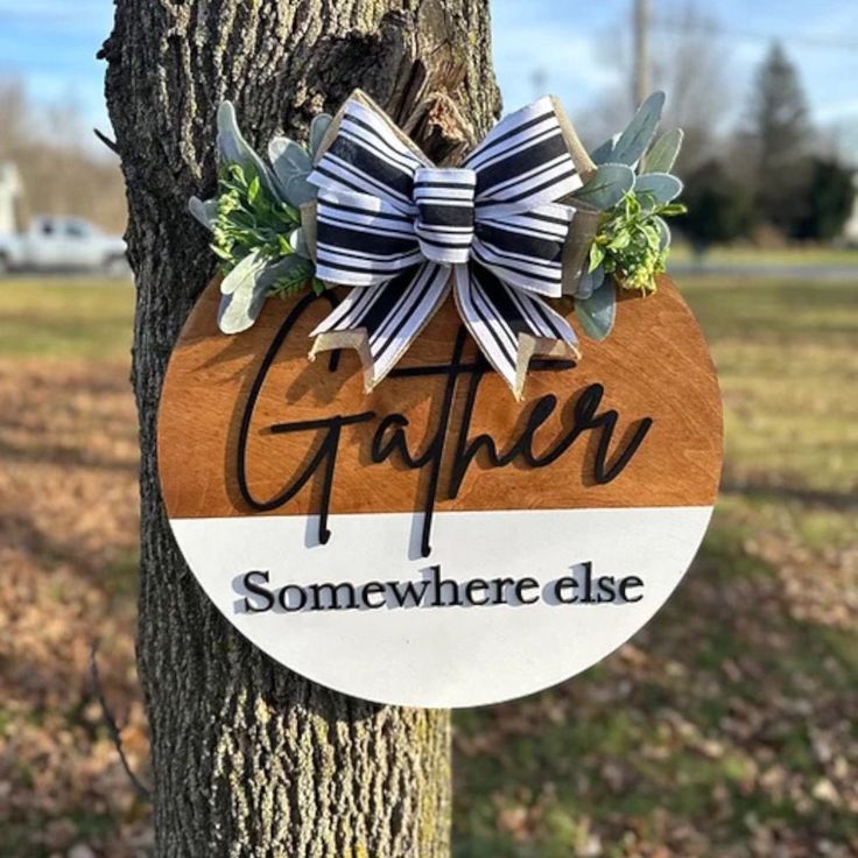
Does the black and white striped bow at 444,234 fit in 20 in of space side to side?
Yes.
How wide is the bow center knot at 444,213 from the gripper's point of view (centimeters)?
Approx. 4.2 cm.
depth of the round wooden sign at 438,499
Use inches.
Approx. 51.2 in.
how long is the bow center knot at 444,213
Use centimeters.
Approx. 7.4 cm.
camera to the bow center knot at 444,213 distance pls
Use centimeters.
Approx. 120.5 cm.
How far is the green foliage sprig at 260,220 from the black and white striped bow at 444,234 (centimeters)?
Approx. 15.6 cm.
